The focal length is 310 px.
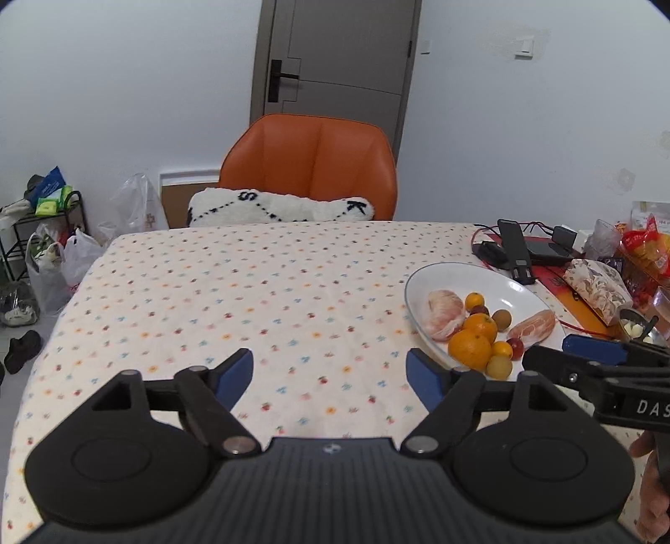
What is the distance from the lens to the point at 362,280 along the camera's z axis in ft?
1.311

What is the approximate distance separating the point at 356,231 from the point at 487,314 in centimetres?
26.9

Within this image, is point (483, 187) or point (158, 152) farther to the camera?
point (158, 152)

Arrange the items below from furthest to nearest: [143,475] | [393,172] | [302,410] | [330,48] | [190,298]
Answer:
1. [330,48]
2. [393,172]
3. [190,298]
4. [302,410]
5. [143,475]

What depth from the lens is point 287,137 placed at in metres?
0.786

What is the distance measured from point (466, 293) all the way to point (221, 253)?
0.334 meters

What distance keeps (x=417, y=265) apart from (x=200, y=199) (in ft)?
1.880

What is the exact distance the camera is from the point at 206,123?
1371 millimetres

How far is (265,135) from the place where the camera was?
2.549ft

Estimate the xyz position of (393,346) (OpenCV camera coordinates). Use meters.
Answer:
(0.062, 0.067, 0.305)

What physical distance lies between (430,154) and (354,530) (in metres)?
1.664

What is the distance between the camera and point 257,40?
1.181 meters

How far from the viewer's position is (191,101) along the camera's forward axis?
1.277 m

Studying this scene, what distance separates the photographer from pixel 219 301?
0.331m

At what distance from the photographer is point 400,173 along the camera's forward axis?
1757 mm

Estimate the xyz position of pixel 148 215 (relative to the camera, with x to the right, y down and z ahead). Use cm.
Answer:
(-89.4, -31.3, 130.9)

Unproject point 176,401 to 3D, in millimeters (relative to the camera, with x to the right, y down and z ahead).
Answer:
(-50, 39, 86)

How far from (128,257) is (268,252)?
0.209m

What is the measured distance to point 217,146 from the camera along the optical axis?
1460 mm

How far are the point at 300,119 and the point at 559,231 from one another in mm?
760

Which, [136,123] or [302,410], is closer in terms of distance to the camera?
[302,410]

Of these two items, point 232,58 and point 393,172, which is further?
point 232,58

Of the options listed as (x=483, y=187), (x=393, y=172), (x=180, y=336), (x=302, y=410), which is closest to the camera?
(x=302, y=410)
